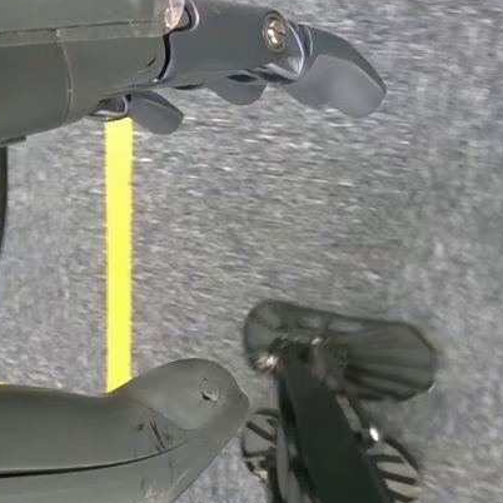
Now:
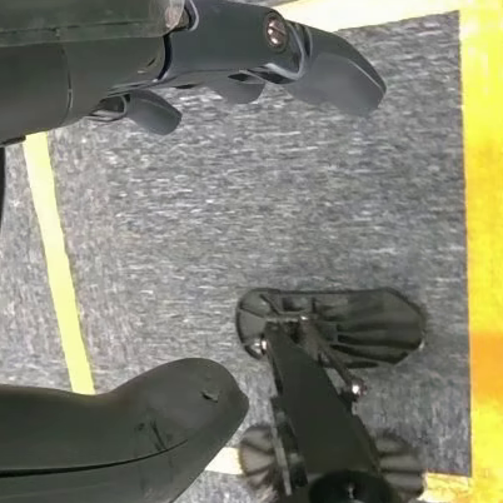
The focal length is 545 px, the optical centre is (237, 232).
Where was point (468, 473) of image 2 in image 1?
out of view
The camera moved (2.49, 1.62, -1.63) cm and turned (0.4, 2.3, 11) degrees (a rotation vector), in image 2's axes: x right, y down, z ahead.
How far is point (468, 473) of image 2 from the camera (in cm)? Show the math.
Same point in image 1: out of view, so can't triangulate
Estimated depth ≈ 16.5 cm
